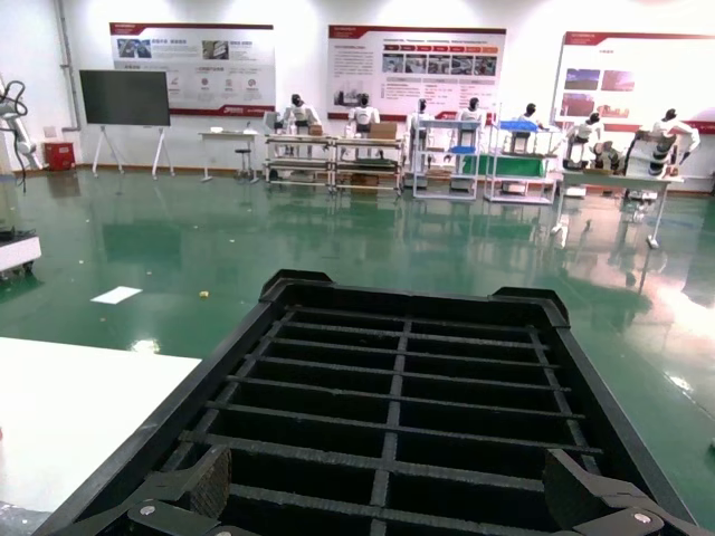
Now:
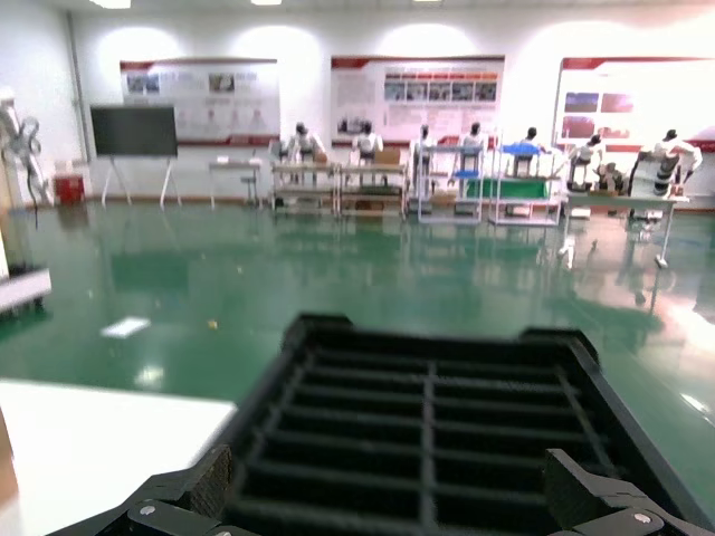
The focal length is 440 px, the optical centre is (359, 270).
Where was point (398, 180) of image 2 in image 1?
[394, 154]
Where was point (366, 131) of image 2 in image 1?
[363, 103]
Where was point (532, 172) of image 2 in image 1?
[529, 149]
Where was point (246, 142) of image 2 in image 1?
[240, 112]
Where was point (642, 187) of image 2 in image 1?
[638, 166]
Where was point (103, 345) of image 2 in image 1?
[94, 313]
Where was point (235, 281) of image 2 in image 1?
[227, 253]
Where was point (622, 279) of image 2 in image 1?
[614, 259]
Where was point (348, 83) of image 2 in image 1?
[345, 53]
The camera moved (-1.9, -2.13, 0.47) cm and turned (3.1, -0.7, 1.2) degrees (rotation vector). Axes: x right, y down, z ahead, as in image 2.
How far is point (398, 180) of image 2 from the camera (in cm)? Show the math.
In image 1: (394, 154)
Lens distortion: small
With the camera's turn undone = (394, 154) rotated by (-3.1, 0.7, -1.2) degrees = (397, 178)
Parallax in y = 178 - 180 = -2 px, too small to triangulate
Depth ≈ 635.3 cm
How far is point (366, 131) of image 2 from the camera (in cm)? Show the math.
In image 1: (363, 103)
Lens distortion: small
With the camera's turn undone = (363, 103) rotated by (-3.1, 0.7, -1.2) degrees = (365, 130)
Parallax in x = 365 - 366 = -1 px, too small to triangulate
Depth ≈ 654.2 cm
